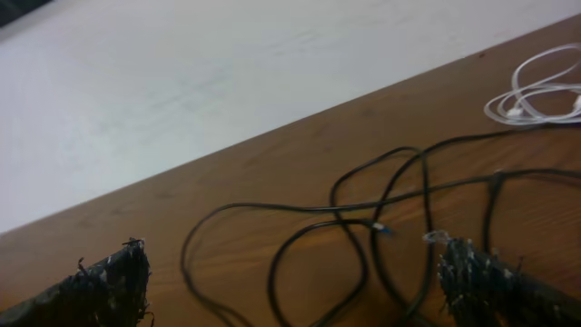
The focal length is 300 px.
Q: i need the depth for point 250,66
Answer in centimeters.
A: 55.3
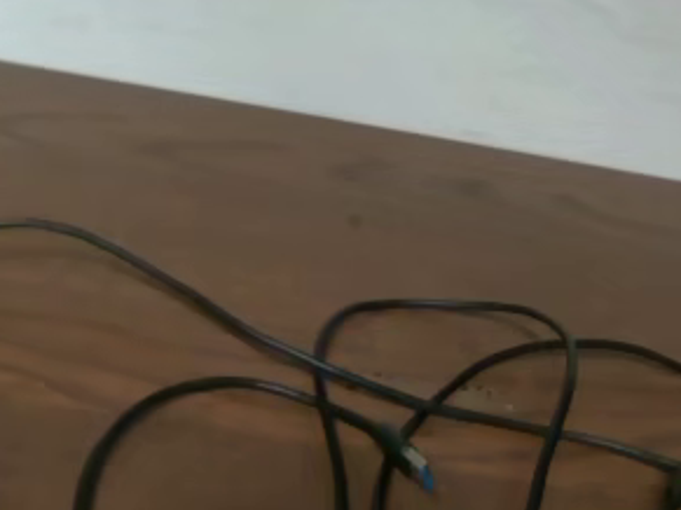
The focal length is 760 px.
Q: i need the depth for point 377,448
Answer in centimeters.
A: 32.6
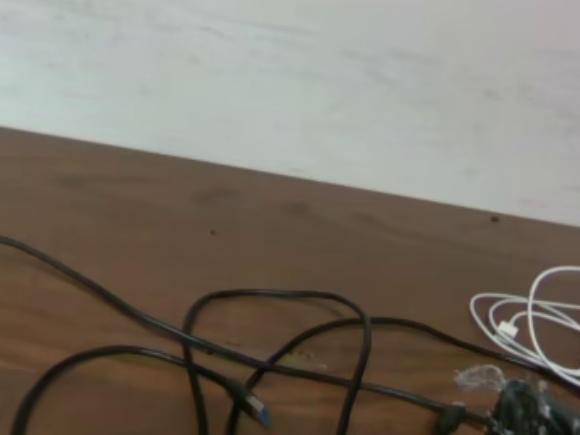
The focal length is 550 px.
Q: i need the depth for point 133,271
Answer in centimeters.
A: 39.9
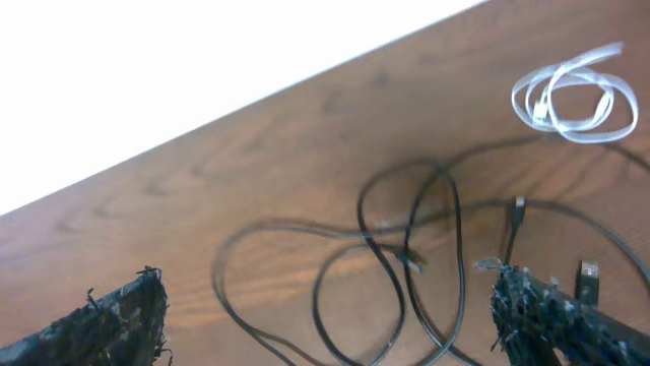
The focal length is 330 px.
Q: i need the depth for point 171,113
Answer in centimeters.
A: 56.0
